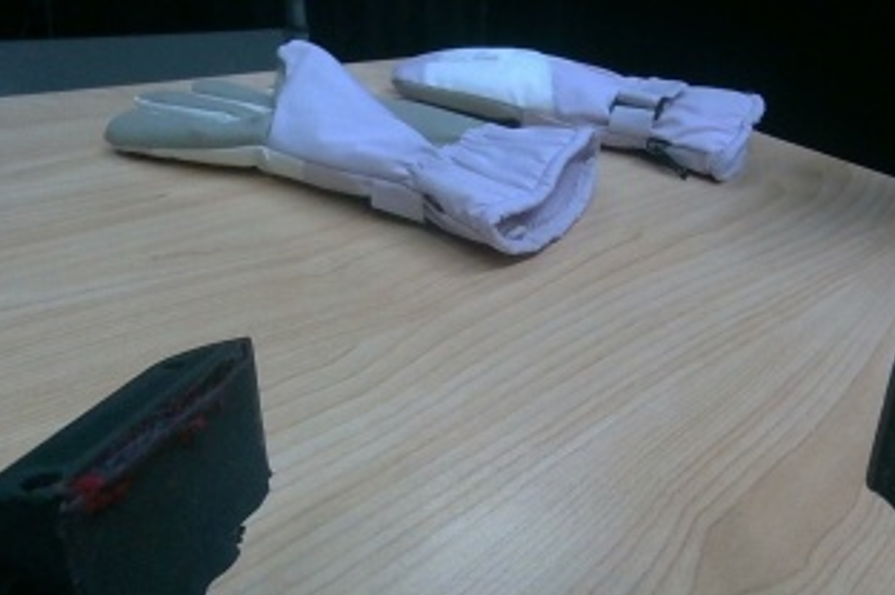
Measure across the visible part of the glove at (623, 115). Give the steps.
Real span ~ 23.4 cm
Edges: (397, 70), (747, 140)
Apparent span = sqrt((747 - 397)**2 + (140 - 70)**2) = 357 px
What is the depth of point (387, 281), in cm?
24.6
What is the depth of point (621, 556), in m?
0.153
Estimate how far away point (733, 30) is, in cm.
53.6
